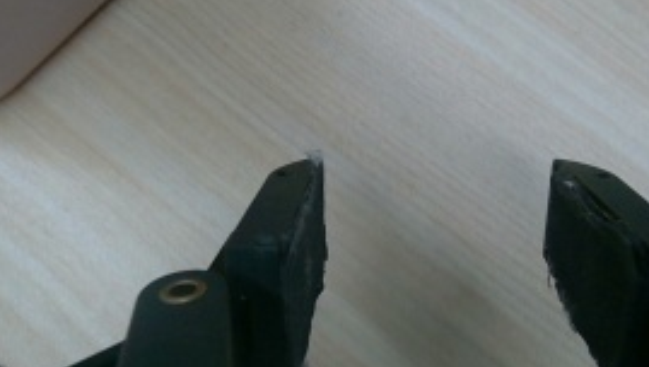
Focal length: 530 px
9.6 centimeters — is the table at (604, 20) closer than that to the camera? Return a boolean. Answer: False
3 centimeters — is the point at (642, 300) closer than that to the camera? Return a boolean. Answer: False
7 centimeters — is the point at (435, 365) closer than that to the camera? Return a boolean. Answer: False
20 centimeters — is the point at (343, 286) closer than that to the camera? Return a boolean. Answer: True
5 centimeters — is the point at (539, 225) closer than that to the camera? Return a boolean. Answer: False
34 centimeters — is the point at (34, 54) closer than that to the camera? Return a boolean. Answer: True
